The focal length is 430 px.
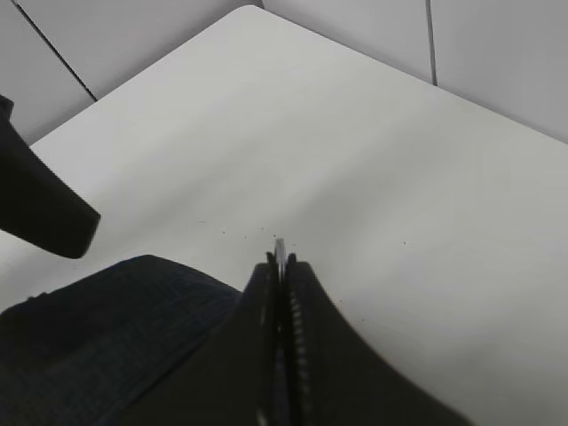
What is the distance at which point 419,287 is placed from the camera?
0.311 meters

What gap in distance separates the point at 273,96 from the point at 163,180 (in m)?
0.164

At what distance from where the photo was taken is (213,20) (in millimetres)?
712

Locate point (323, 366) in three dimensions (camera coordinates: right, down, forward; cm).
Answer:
(0.6, 2.8, 7.2)

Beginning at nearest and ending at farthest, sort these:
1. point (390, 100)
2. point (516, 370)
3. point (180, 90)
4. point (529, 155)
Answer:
1. point (516, 370)
2. point (529, 155)
3. point (390, 100)
4. point (180, 90)

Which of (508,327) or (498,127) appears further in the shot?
(498,127)

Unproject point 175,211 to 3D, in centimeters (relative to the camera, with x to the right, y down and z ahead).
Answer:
(-11.6, 1.6, 45.5)

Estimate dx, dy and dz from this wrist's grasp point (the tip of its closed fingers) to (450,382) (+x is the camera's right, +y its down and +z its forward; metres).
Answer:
(0.101, 0.087, 0.145)

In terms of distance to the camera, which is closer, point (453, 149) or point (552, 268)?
point (552, 268)

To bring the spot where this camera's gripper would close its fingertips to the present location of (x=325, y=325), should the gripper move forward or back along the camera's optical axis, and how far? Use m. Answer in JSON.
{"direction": "back", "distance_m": 0.036}

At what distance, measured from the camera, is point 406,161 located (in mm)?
389

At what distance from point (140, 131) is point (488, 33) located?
0.425m

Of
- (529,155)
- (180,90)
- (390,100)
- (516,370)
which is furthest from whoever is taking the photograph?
(180,90)

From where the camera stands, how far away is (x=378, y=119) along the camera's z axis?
17.10 inches

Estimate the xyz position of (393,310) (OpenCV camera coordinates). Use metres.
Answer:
(0.076, 0.080, 0.307)

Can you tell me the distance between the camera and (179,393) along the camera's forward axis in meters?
0.064

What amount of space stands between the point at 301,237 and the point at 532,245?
173 mm

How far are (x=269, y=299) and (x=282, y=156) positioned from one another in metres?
0.361

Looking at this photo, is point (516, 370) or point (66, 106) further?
point (66, 106)

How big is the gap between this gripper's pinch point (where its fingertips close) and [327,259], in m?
0.235

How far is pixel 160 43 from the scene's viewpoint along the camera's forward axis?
0.684 meters

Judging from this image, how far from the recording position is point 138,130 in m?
0.583

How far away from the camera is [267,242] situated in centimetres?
38.6

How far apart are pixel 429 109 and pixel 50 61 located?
516 millimetres

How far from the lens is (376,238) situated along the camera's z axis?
349mm

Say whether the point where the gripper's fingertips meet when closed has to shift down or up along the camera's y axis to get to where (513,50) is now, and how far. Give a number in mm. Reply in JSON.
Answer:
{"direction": "up", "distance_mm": 137}

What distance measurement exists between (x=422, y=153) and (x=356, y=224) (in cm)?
9.1
